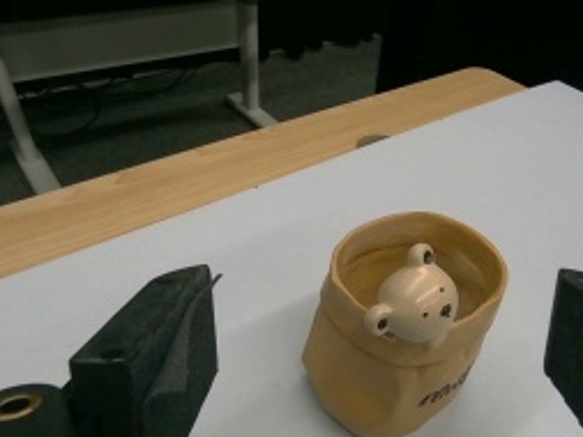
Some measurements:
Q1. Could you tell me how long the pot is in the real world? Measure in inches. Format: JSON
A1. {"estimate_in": 4.3}

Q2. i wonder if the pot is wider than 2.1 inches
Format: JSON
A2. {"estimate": true}

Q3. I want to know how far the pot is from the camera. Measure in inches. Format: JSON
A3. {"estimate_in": 6.6}

